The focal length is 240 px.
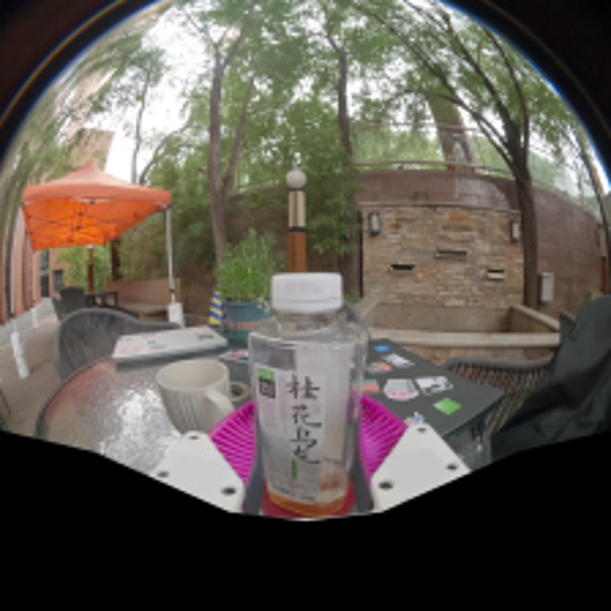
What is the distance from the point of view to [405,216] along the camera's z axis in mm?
3018

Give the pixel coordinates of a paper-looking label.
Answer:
[304, 429]

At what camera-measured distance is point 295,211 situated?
2551 millimetres

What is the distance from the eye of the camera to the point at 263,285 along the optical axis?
0.666 metres

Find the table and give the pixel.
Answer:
[105,410]

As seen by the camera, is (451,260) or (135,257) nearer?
(451,260)

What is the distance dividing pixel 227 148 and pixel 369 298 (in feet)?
10.722

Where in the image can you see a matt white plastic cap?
(306, 290)

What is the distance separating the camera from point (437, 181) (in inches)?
109.56

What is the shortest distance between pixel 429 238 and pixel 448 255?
35.7 centimetres

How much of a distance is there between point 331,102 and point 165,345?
4.160 m

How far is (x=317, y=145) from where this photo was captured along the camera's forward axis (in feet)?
9.231

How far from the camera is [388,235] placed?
123.84 inches

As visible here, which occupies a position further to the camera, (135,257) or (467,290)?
(135,257)

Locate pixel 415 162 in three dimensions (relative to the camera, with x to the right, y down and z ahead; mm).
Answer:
(1652, -2152, 2855)

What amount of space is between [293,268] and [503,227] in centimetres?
311.7

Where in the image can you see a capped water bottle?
(304,391)

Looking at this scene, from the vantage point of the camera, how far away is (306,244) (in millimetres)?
2918

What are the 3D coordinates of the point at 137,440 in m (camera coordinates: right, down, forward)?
(-0.186, 0.150, 0.175)

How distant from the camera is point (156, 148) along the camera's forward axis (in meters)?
3.212

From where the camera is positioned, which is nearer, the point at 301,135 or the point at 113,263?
the point at 301,135
